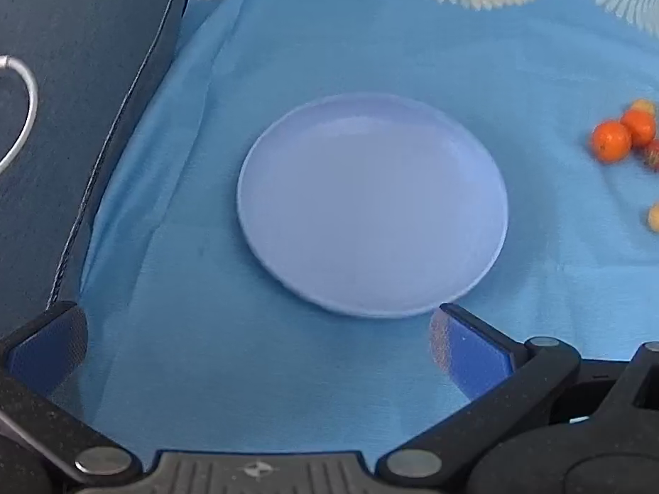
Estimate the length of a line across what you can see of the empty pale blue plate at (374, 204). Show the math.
True span ≈ 19.4 cm
Edge pixels: (236, 206), (508, 206)
Apparent span = 508 - 236 = 272 px
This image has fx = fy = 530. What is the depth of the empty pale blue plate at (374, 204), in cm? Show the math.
Depth = focal length * true span / apparent span = 530 * 19.4 / 272 = 37.8 cm
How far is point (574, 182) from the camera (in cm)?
38.3
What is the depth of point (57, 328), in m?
0.12
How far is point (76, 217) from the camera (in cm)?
34.7
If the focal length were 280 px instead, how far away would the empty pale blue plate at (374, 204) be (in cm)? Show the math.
Depth = focal length * true span / apparent span = 280 * 19.4 / 272 = 20.0 cm
